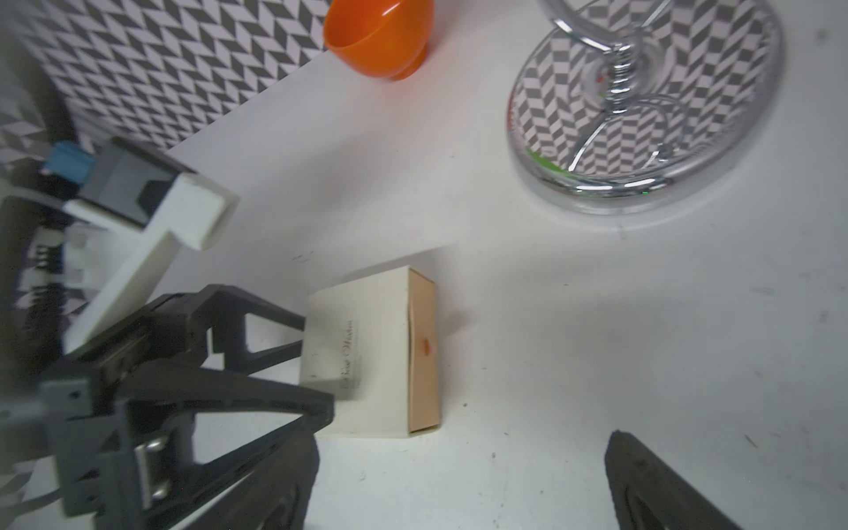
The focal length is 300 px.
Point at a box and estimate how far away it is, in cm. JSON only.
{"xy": [369, 359], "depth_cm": 17.5}
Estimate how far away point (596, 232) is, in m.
0.171
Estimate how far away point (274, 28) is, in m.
0.412
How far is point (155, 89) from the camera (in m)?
0.495
